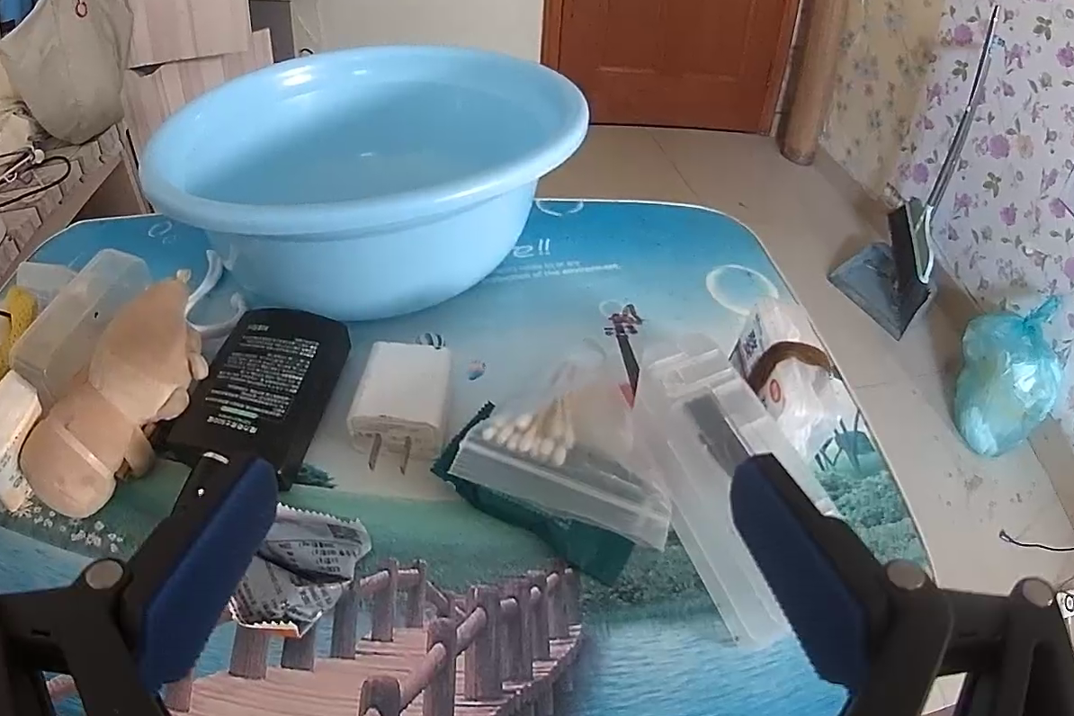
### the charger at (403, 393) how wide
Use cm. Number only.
3.9

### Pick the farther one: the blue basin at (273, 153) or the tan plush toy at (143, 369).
blue basin

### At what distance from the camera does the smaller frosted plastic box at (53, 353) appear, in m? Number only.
0.180

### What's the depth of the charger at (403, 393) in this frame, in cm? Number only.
21.7

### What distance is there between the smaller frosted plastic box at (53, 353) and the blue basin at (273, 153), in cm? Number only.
21.7

